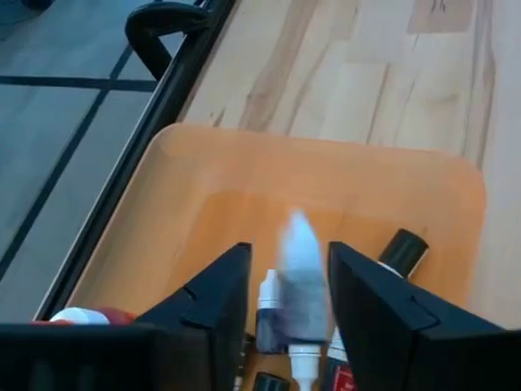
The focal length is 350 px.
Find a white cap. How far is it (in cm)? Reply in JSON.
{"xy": [303, 353], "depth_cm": 18.3}
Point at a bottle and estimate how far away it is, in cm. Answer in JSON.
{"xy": [269, 341], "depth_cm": 19.0}
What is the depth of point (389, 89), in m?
0.256
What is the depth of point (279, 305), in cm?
19.8
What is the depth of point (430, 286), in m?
0.191
